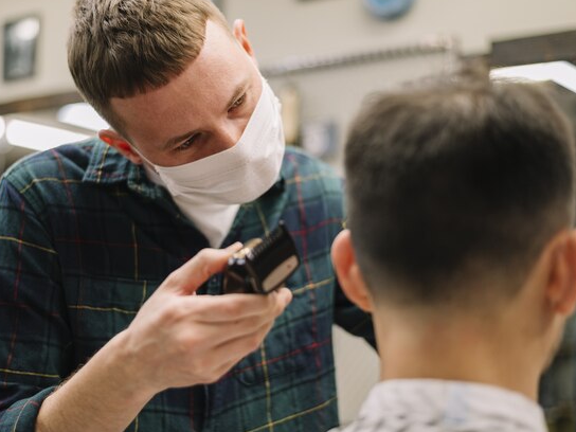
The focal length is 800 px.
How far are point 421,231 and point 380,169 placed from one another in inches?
3.5

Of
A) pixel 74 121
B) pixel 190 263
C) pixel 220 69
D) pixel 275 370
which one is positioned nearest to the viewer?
pixel 190 263

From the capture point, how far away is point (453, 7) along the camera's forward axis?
3639mm

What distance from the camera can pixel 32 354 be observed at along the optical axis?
56.1 inches

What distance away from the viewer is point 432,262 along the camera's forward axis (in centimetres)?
91

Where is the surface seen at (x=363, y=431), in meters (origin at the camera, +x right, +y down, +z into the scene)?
(0.08, 0.24, 0.89)

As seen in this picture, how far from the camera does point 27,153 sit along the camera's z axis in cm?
514

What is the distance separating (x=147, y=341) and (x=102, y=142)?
0.65m

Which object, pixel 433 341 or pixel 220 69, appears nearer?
pixel 433 341

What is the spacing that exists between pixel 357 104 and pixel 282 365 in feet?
7.19

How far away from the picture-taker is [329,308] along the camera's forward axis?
5.56 ft

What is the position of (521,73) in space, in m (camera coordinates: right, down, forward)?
(0.46, -0.28, 1.58)

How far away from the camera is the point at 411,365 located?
912mm

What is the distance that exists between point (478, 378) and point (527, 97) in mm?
326

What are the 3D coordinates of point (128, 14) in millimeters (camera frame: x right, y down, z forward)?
(-268, -339, 1331)

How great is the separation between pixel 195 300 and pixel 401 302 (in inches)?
11.8

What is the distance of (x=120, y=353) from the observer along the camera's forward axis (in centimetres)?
116

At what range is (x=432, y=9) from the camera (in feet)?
12.1

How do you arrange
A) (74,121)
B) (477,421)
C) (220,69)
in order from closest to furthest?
1. (477,421)
2. (220,69)
3. (74,121)

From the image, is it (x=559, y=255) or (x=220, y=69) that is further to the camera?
(x=220, y=69)

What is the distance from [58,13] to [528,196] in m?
4.54

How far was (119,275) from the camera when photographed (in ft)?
5.07

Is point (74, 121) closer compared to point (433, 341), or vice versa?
point (433, 341)
